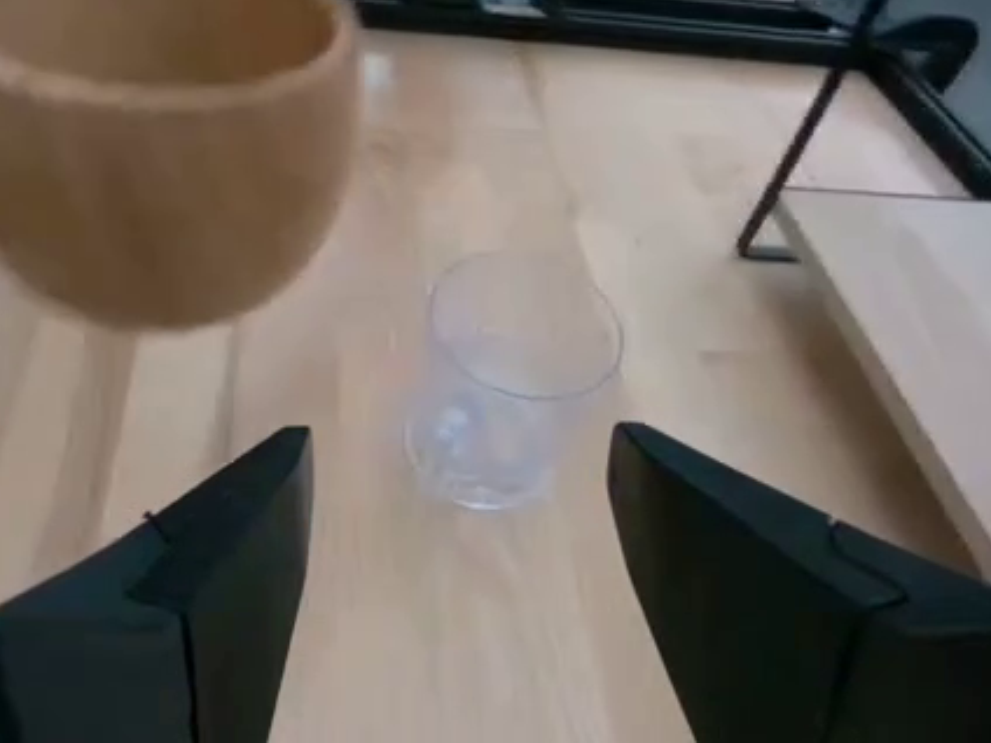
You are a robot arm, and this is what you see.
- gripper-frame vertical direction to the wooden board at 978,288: down
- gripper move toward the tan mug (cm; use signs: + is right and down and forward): -7.6, -5.2, +11.7
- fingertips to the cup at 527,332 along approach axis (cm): 19.9
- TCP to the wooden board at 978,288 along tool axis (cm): 26.4
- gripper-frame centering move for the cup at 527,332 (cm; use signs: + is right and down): +4.8, +5.8
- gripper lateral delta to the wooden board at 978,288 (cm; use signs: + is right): +28.7
